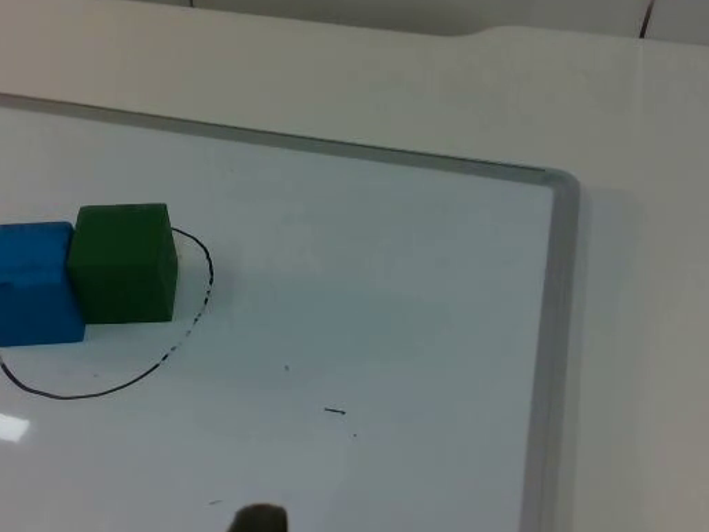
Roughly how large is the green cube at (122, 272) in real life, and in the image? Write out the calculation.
Actual size ≈ 6.7 cm
Edges: (120, 204), (125, 323)
Size in pixels = √((125 - 120)² + (323 - 204)²) = 119 px
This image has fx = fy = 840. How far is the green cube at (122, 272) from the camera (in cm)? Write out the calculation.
Distance = focal length × actual size / size in pixels = 840 × 6.7 / 119 = 47.3 cm
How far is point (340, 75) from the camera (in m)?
0.657
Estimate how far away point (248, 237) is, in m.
0.533
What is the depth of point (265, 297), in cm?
49.9
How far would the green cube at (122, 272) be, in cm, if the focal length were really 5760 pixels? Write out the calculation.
Distance = focal length × actual size / size in pixels = 5760 × 6.7 / 119 = 324.3 cm
